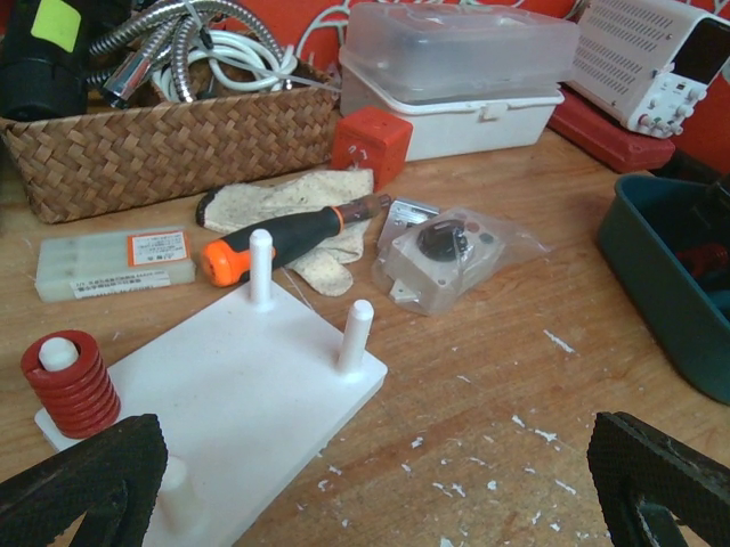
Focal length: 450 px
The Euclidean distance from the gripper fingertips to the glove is 0.335 meters.
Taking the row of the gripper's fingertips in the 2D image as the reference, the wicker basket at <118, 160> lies above it.
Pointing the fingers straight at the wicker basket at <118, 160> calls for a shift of 0.198 meters left and 0.008 meters up.
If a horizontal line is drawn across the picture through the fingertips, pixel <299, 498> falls below it.
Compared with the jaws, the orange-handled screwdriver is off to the left.
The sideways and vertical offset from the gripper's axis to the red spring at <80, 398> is 0.137 meters left and 0.066 meters down.
